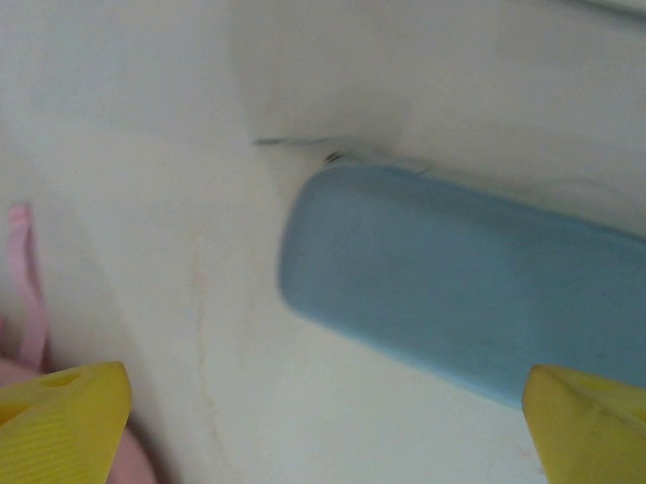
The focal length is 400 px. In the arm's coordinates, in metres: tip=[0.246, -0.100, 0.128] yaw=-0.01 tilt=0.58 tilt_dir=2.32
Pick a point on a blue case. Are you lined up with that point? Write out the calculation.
Blue case: at (454, 292)
Spot straight below the gripper: (405, 312)
Error right in the picture ≈ 0.020 m
Error up in the picture ≈ 0.009 m
Picture right, in the arm's axes = (cos(yaw), sin(yaw)) = (cos(-0.01), sin(-0.01)) = (1.000, -0.010)
Picture up, in the arm's axes = (-sin(yaw), cos(yaw)) = (0.010, 1.000)
Move = error right · picture right + error up · picture up = 0.020 · (1.000, -0.010) + 0.009 · (0.010, 1.000) = (0.020, 0.009) m
New position = tip + move = (0.246, -0.100) + (0.020, 0.009) = (0.266, -0.091) m
Distance to move = √(0.020² + 0.009²) = 0.022 m
Lined up (within 0.02 m)? 0.022 ≥ 0.02, so no
